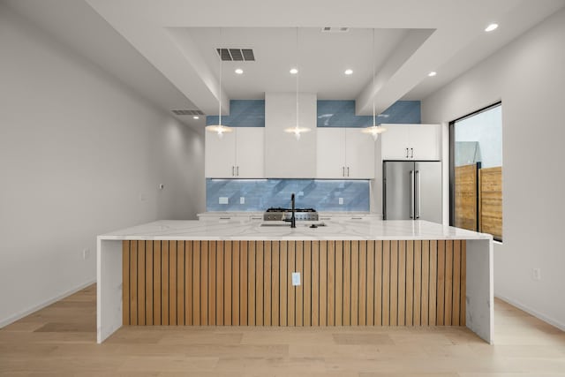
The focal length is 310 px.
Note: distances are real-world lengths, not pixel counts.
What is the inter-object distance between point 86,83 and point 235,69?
191cm

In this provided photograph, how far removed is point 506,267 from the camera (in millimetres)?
3477

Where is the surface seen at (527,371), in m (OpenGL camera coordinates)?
(1.67, -1.25, -2.09)

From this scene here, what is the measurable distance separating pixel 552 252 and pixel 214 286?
10.4 ft

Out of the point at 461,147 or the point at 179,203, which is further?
the point at 179,203

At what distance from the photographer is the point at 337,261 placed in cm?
279

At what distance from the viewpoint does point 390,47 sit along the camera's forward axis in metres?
3.53

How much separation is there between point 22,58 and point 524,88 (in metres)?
5.12

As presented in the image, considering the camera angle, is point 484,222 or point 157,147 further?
point 157,147

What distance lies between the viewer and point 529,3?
2.69 m

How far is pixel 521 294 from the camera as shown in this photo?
3.22m

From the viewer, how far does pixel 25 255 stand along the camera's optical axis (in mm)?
3014

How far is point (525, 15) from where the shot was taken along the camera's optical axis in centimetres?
290

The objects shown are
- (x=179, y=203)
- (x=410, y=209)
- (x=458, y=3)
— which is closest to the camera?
(x=458, y=3)

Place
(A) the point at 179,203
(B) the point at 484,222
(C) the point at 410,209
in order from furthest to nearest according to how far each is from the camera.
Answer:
(A) the point at 179,203
(C) the point at 410,209
(B) the point at 484,222

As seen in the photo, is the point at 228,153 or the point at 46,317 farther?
the point at 228,153

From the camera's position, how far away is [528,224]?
3.17 m

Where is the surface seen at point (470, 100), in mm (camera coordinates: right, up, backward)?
(2559, 1199, -4156)

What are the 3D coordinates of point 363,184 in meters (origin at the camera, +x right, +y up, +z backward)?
(1.47, 0.06, -5.59)

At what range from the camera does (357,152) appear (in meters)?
5.27

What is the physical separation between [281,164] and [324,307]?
2848 mm

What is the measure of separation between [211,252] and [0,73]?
8.22 ft

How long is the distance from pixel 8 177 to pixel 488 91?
17.4ft
